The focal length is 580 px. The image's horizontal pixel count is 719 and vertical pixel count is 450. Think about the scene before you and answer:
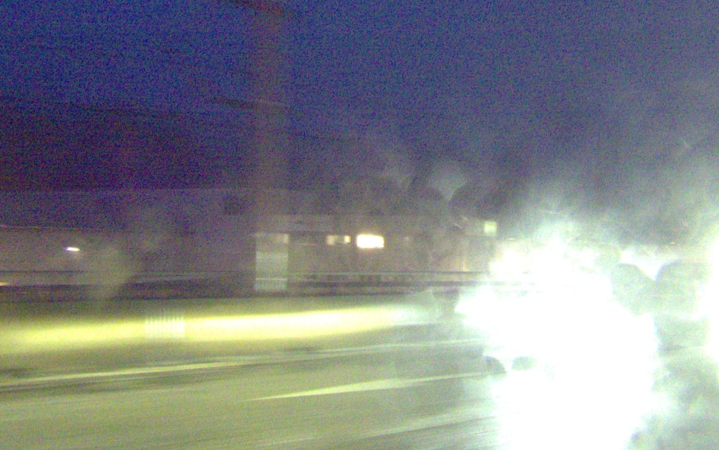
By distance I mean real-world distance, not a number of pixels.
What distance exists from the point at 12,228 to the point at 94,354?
55.3 metres

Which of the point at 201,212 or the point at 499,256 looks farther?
the point at 201,212

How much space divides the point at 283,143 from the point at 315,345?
9.33 feet

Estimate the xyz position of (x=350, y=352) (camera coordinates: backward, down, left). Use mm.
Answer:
(-8466, 1790, 134)

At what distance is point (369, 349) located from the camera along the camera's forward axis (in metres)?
8.70

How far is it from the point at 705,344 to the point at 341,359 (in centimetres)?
612

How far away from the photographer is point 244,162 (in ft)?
28.0

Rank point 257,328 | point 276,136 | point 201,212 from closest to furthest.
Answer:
point 257,328 < point 276,136 < point 201,212

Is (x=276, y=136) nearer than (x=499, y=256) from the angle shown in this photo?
Yes

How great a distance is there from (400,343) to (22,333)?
506 centimetres

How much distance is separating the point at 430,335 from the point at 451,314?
2.04ft

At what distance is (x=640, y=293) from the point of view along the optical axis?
26.4ft

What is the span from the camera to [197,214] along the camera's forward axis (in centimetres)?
7246

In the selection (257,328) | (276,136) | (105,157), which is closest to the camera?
(257,328)

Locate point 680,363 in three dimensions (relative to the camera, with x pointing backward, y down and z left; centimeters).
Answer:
(-798, 185, -449)

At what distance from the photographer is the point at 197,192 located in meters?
72.6

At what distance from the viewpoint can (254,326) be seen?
26.1 ft

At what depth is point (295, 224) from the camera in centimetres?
6469

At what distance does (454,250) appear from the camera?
2159 inches

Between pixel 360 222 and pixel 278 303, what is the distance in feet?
170

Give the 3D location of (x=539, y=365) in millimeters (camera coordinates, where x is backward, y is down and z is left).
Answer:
(-8216, 1930, -2575)

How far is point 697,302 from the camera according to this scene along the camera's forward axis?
865 centimetres

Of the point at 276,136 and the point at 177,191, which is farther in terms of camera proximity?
the point at 177,191
